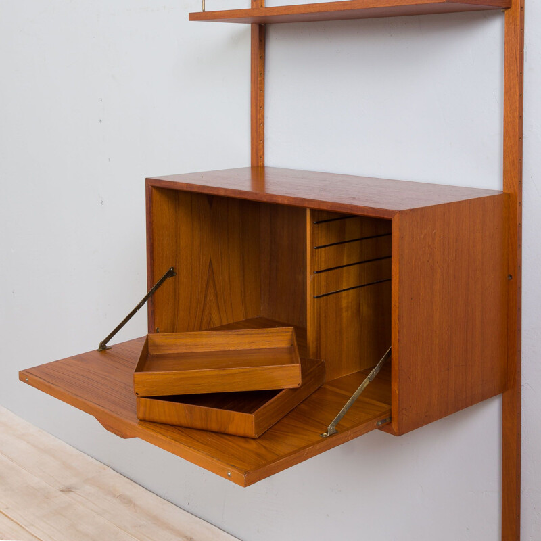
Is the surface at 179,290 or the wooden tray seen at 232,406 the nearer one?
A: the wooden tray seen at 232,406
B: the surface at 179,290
A
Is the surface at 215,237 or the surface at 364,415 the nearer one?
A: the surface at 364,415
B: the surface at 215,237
A
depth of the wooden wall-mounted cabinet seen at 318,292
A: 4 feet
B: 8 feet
B
